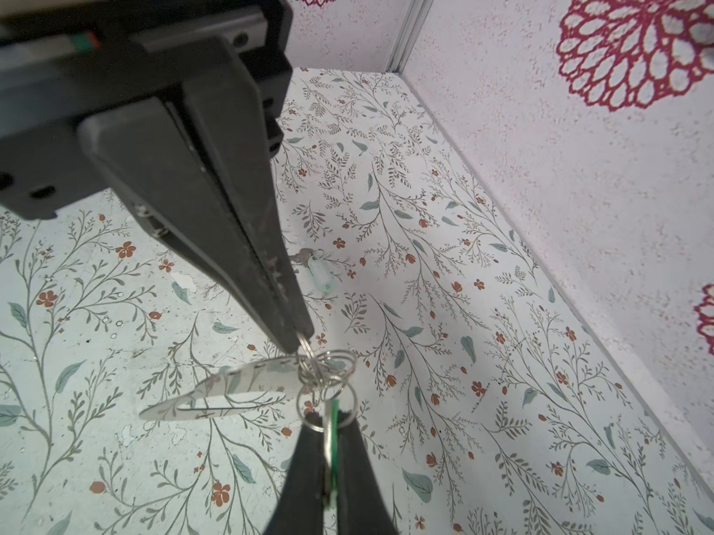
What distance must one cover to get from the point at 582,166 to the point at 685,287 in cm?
19.4

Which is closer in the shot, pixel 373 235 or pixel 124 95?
pixel 124 95

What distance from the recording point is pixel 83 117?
2.44 inches

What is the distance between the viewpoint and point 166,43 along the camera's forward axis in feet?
0.244

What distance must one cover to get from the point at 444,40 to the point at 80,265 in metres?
0.729

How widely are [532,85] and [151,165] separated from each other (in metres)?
0.619

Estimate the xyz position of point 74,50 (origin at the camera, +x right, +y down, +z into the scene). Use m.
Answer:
(-0.066, -0.047, 0.063)

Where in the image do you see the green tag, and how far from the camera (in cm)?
(336, 417), 8.9 cm

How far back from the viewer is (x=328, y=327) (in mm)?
343

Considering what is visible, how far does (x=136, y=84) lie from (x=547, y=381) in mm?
484

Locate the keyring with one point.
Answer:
(316,378)

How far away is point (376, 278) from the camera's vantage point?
1.309ft

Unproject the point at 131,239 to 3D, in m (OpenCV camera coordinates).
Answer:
(-0.253, -0.029, 0.313)

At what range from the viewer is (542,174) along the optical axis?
534 mm

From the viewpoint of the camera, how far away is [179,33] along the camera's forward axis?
0.078 metres

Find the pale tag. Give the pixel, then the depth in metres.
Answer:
[320,273], 0.371 metres

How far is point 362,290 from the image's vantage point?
1.255 feet

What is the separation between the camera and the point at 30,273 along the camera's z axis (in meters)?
0.265

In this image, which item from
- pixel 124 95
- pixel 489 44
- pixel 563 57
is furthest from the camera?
pixel 489 44

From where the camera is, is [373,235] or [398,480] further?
[373,235]
